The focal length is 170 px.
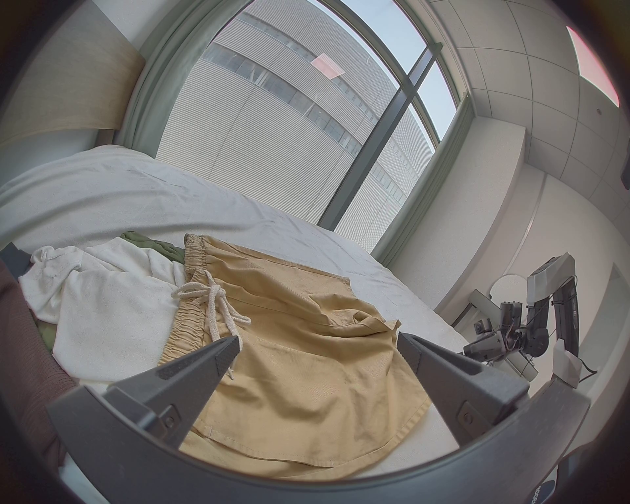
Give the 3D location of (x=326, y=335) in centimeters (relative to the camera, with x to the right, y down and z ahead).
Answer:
(2.0, 13.8, 26.3)

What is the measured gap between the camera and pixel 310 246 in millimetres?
712

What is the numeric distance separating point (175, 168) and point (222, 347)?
1.025m

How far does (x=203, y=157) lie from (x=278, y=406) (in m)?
1.215

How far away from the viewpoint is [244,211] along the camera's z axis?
2.152 feet

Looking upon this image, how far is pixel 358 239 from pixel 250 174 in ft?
3.975

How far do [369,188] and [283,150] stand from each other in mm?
845

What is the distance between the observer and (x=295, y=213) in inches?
54.70

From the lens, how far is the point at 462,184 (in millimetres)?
1561

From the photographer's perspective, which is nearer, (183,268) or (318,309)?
(183,268)

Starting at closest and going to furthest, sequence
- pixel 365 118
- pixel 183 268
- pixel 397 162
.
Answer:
pixel 183 268 < pixel 365 118 < pixel 397 162

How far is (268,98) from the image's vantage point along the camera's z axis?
83.4 cm

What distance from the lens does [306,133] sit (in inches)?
42.54

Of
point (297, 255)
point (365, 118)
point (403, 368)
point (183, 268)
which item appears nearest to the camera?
point (183, 268)

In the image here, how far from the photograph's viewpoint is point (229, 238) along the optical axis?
15.81 inches

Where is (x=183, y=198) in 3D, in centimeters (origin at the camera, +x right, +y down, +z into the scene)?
(-42.0, -17.4, 44.4)

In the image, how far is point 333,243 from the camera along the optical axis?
39.75 inches

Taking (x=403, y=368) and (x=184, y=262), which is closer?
(x=184, y=262)

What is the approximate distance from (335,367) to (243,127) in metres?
1.256

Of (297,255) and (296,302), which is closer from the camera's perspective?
(296,302)

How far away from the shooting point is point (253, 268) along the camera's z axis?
23.8cm

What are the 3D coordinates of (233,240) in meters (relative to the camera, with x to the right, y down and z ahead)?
(-0.206, -0.030, 0.407)

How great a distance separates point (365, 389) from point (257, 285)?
0.758 feet
